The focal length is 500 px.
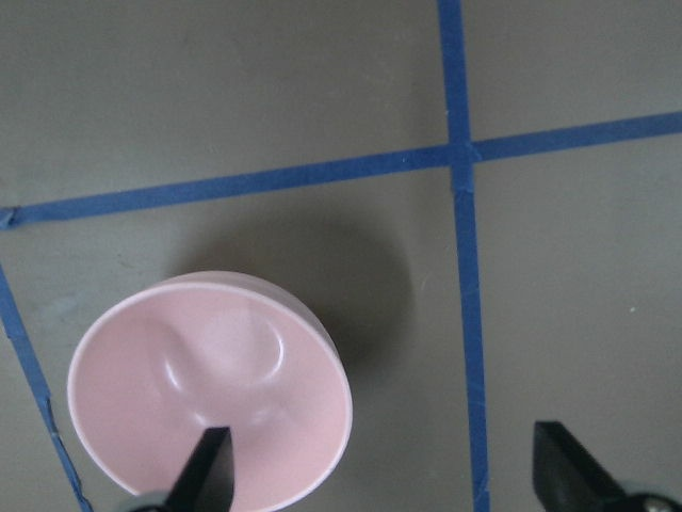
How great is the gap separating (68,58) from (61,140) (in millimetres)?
36

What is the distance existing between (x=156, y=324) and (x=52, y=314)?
2.29 inches

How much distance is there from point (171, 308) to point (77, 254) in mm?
53

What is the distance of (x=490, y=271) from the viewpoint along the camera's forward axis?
0.25m

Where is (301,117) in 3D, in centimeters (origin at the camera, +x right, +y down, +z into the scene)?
(-1.8, -6.2, 22.1)

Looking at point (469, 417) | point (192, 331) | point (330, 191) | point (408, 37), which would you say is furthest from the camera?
point (469, 417)

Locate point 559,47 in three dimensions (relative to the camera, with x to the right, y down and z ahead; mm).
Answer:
(93, -90, 211)

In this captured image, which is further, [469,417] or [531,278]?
[469,417]

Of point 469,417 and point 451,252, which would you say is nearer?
point 451,252

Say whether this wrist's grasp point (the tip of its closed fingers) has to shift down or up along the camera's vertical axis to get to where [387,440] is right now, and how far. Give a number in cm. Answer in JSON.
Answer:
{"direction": "down", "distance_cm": 4.6}

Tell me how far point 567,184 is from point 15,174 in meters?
0.26

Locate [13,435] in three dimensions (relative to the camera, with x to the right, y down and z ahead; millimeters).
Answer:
(-188, 101, 280)

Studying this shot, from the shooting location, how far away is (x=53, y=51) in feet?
0.69

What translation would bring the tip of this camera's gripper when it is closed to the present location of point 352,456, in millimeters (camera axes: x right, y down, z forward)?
(-7, 57, 125)

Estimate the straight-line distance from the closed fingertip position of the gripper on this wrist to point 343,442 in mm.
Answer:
58

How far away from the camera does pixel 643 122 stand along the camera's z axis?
0.22 metres

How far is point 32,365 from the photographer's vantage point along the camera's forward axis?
265 millimetres

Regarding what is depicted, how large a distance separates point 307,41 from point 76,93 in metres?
0.10

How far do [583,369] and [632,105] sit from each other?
13.6 centimetres

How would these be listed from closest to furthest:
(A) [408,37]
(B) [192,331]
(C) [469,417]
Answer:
(A) [408,37] → (B) [192,331] → (C) [469,417]

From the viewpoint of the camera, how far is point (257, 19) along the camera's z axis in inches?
8.15

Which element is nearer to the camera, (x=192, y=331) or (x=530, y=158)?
(x=530, y=158)

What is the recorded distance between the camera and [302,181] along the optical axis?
0.23m

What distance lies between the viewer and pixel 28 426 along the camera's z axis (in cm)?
27.8

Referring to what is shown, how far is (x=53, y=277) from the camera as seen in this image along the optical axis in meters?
0.25

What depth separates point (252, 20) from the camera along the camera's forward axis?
8.16 inches

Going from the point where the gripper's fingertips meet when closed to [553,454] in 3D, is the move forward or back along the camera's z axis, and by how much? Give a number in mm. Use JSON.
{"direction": "back", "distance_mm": 29}
